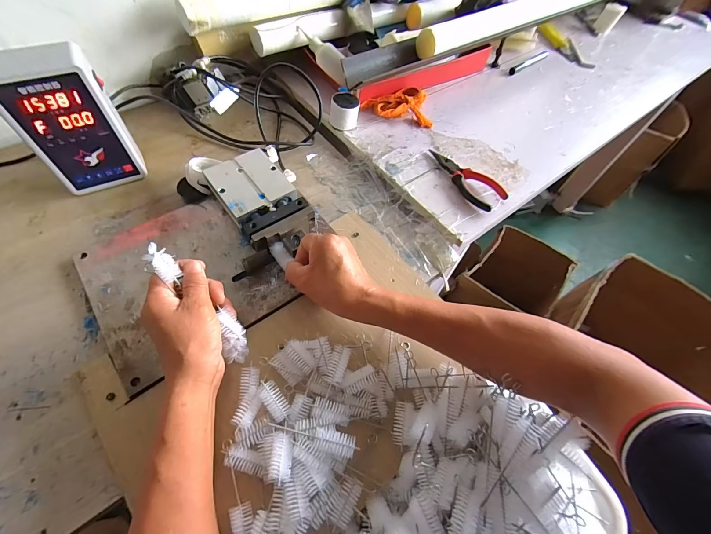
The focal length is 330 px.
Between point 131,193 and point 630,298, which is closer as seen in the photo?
point 131,193

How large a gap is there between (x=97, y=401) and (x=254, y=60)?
679mm

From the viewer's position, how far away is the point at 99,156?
0.485 m

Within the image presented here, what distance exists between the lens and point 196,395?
0.308 m

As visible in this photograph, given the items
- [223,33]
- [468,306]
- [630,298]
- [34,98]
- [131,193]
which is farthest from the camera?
[630,298]

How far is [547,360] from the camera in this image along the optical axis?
30.2 cm

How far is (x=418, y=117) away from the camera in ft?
2.123

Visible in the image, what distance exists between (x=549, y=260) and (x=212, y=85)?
1.085 m

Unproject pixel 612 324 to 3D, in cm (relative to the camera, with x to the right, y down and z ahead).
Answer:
(97.0, 21.8, 122.7)

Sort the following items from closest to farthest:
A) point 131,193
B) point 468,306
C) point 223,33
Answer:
point 468,306, point 131,193, point 223,33

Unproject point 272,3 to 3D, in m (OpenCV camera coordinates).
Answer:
(-0.154, -0.485, 0.600)

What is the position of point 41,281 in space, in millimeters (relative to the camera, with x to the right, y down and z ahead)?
(-424, 19, 440)

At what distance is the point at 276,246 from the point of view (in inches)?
17.60

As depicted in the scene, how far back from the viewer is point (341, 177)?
577 millimetres

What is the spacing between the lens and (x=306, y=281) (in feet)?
1.220

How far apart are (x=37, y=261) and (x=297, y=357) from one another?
0.403 metres

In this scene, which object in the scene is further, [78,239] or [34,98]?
[78,239]

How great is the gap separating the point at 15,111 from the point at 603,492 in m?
0.813

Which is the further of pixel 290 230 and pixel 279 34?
pixel 279 34

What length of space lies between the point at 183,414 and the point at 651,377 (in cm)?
40.2

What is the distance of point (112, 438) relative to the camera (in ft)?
1.130

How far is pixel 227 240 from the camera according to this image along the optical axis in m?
0.475

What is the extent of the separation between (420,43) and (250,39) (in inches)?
12.99
